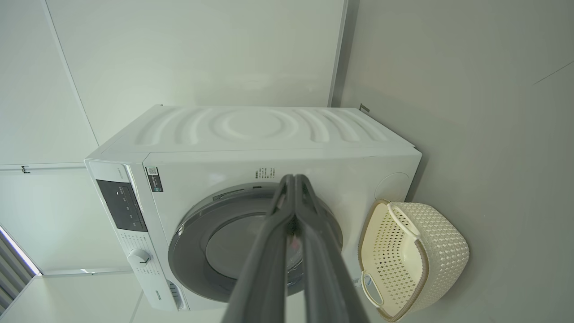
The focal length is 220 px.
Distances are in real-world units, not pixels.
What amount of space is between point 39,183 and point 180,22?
98.1 centimetres

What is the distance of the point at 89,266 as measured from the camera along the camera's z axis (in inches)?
49.29

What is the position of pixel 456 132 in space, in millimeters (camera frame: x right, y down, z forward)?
(383, -102, 482)

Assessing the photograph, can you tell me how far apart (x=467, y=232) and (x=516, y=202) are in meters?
0.12

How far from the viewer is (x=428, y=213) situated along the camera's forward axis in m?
0.52

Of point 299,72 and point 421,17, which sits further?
point 299,72

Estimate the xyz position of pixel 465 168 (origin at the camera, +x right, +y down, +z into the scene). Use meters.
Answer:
(0.385, -0.021, 0.461)

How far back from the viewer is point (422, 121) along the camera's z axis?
58.5 centimetres

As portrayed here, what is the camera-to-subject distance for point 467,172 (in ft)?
1.50

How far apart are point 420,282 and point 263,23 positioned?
3.230ft

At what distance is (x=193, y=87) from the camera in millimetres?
930

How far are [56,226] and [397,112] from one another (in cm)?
164.8

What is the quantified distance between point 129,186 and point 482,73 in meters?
0.77

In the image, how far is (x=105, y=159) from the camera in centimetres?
45.6

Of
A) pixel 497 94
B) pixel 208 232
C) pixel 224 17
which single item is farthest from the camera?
pixel 224 17

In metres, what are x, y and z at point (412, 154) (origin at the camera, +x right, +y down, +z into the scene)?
(0.324, -0.060, 0.557)

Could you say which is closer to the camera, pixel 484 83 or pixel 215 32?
pixel 484 83

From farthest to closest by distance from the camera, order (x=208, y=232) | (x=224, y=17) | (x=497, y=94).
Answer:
(x=224, y=17), (x=208, y=232), (x=497, y=94)

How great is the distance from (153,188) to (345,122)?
587mm

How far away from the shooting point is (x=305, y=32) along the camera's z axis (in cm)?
89.1

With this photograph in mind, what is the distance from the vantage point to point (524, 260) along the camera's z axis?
0.34 metres

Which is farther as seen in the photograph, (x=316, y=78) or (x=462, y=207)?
(x=316, y=78)

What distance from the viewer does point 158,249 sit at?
57.2 centimetres
